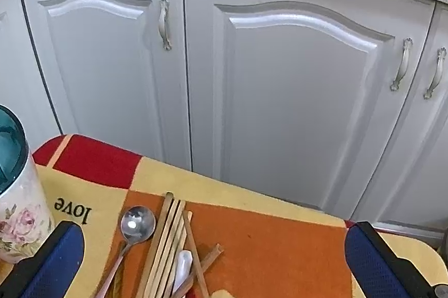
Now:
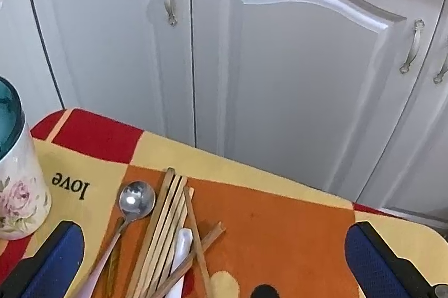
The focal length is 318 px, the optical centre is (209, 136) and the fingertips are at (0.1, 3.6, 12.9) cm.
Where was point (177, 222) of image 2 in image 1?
[176, 245]
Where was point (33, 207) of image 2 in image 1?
[38, 232]
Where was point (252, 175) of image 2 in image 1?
[249, 198]
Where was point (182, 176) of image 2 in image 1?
[180, 200]
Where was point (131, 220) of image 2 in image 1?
[133, 243]
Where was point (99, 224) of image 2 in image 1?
[102, 248]
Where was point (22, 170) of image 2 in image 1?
[28, 197]
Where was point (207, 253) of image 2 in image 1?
[206, 273]
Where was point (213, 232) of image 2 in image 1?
[211, 253]
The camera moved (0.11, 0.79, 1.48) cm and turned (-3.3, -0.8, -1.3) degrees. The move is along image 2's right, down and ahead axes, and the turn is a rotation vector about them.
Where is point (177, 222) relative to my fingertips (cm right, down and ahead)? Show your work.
In image 1: (176, 245)
Lens distortion: small
Without the rotation = (176, 245) rotated by (3.3, 0.8, 1.3) degrees = (179, 224)
Shift in x = 179 - 177 = 2 px, too small to triangulate
Depth by eye ~ 31.0 cm
Right of the camera ~ -3.3 cm
Down from the camera ~ 8.7 cm
From the fingertips = (right, down, depth) - fingertips = (-3.3, 8.7, 31.0) - (0.1, 3.6, 12.9) = (-3.4, 5.1, 18.1) cm
Would closing now pinch that exact spot? no
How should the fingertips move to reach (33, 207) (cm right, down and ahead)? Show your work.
In image 1: (38, 232)
Lens distortion: too large to triangulate
Depth by eye ~ 28.3 cm
Right of the camera ~ -18.1 cm
Down from the camera ~ 7.3 cm
From the fingertips = (right, down, depth) - fingertips = (-18.1, 7.3, 28.3) - (0.1, 3.6, 12.9) = (-18.2, 3.7, 15.4) cm
Would closing now pinch that exact spot? no
